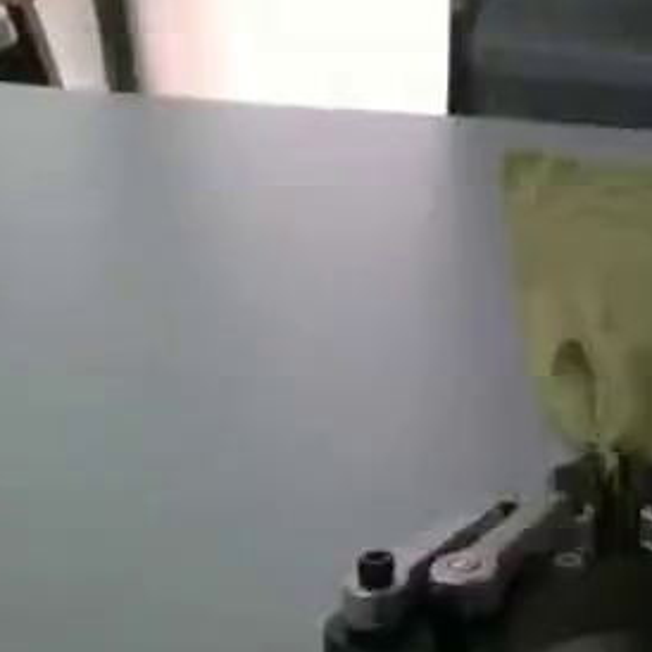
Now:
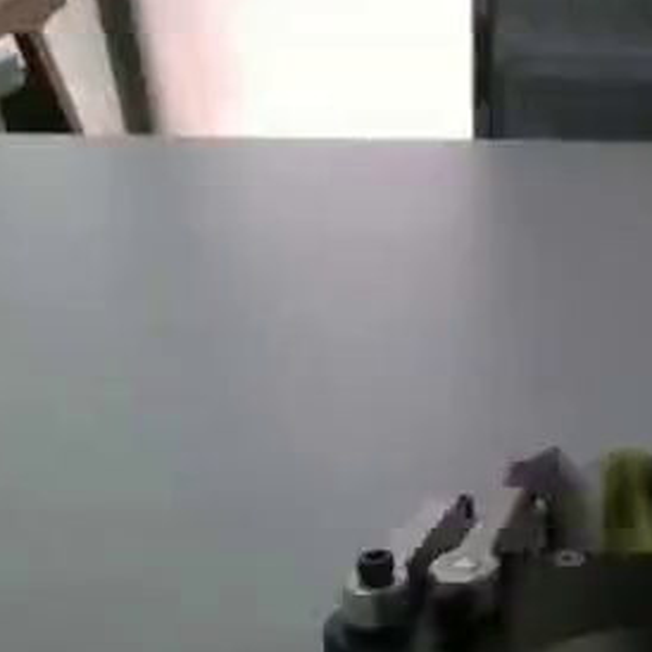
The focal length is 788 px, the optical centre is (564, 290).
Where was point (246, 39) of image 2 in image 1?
[235, 25]
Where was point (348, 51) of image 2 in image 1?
[334, 43]
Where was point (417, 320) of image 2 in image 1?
[340, 248]
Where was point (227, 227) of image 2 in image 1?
[182, 166]
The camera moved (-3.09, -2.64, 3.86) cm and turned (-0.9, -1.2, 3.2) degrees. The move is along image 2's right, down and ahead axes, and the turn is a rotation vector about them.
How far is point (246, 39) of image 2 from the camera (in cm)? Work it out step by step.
Match in image 1: (235, 25)
Lens distortion: small
With the camera's turn undone = (235, 25) rotated by (0.9, 1.2, -3.2) degrees = (238, 32)
Disparity in x = 238 - 246 = -8 px, too small to triangulate
Depth ≈ 149.2 cm
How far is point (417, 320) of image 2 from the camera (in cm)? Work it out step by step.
Match in image 1: (340, 248)
Lens distortion: small
With the camera's turn undone = (340, 248) rotated by (0.9, 1.2, -3.2) degrees = (355, 248)
Disparity in y = 248 - 320 = -72 px
Pixels from centre = 248 - 290 = -42 px
Depth = (focal length * move down - pixels from centre * move ahead) / disparity = (788 * (-2.64) - (-42) * 3.86) / (-72) = (-2080.32 - (-162.12)) / (-72) = -1918.2 / (-72) = 26.6 cm
